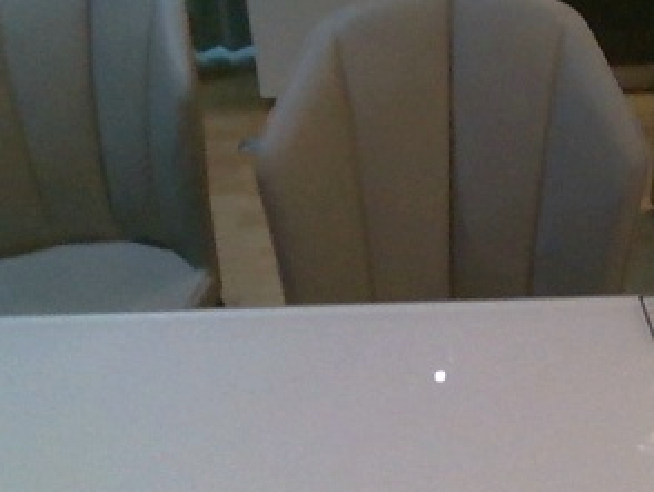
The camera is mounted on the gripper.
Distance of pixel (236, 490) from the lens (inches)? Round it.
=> 25 in
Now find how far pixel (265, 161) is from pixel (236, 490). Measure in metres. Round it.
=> 0.47 m
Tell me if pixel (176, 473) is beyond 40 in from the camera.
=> No
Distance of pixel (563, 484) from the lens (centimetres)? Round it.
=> 61 cm
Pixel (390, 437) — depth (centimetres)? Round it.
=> 68 cm
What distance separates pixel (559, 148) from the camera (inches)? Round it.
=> 40 in
